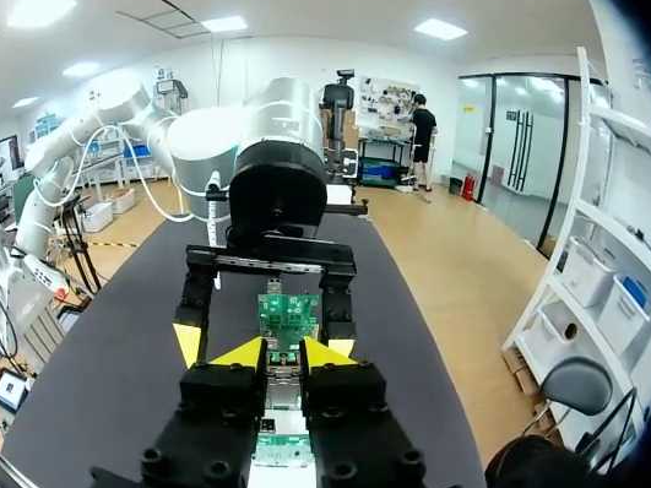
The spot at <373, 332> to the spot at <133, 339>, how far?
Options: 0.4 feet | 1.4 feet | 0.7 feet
1.4 feet
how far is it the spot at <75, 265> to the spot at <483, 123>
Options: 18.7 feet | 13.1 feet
18.7 feet
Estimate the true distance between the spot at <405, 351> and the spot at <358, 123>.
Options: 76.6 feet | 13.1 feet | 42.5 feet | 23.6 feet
13.1 feet
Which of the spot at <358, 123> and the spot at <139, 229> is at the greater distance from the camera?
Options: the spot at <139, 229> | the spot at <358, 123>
the spot at <358, 123>
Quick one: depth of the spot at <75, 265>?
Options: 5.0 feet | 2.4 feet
5.0 feet
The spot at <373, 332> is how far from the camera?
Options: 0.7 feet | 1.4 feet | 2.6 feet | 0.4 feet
1.4 feet
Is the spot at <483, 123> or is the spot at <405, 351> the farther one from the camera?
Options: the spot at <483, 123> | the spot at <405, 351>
the spot at <483, 123>
